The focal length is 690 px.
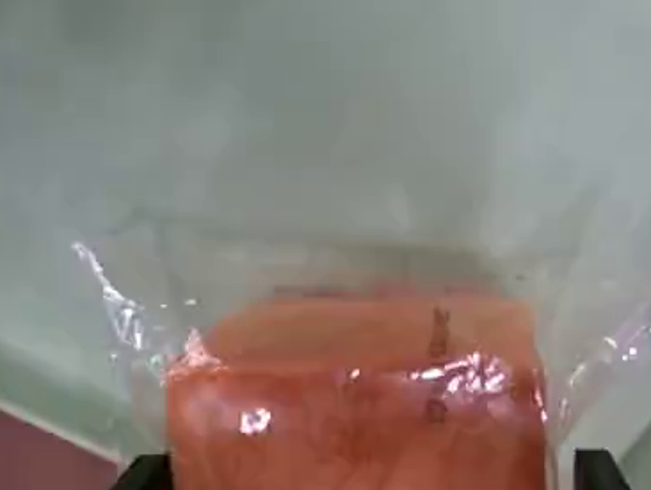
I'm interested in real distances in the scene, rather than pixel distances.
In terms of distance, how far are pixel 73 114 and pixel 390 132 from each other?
0.07m

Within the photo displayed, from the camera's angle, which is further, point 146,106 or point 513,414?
point 146,106

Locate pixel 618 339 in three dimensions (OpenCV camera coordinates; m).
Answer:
(0.073, 0.024, 0.166)

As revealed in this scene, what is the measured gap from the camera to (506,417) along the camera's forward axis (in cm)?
12.7

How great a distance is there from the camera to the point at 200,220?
0.553 ft

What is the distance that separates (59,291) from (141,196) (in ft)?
0.11

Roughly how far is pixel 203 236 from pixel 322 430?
60mm

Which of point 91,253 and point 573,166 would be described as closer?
point 573,166

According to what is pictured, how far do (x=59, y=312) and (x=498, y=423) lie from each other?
11.4cm

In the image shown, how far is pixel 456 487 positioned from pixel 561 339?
56mm

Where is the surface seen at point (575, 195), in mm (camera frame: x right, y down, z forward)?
(58, -12, 154)

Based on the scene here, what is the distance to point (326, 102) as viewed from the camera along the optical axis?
154 millimetres

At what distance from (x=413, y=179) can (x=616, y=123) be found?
0.05 m

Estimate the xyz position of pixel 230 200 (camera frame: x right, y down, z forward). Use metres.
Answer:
(-0.022, -0.011, 0.166)

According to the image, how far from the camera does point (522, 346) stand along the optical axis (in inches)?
5.10

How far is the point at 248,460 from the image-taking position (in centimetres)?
13.6

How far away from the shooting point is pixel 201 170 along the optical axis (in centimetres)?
16.4

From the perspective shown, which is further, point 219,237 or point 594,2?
point 219,237

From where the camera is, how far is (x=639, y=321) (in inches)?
6.43

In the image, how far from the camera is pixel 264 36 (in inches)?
5.90

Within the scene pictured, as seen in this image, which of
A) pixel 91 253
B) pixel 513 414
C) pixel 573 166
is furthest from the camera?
pixel 91 253

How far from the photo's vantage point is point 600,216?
0.507ft

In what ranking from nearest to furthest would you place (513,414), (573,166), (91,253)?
(513,414), (573,166), (91,253)
